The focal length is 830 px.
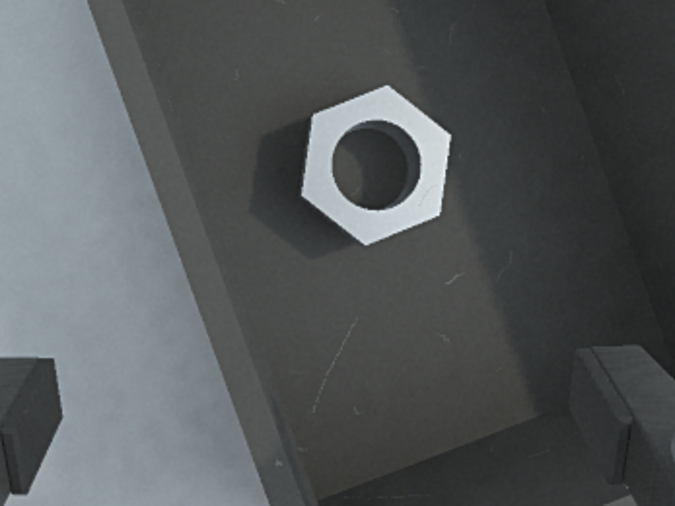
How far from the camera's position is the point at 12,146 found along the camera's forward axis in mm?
201

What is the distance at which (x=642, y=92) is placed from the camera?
0.591 feet

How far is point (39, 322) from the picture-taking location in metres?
0.203

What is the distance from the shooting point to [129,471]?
207 mm

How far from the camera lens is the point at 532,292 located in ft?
0.696

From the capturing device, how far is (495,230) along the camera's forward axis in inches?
8.30

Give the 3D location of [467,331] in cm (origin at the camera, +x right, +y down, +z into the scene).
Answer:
(3.3, 2.0, 21.1)

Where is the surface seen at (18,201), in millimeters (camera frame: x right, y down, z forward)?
(-78, -13, 202)

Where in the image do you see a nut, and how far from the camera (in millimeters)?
(415,146), 193 millimeters

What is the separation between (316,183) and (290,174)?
0.059ft

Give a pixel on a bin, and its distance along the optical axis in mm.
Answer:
[545,84], 211 mm

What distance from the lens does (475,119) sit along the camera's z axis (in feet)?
0.687

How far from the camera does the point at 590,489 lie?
16.3cm

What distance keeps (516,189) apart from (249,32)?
77 millimetres
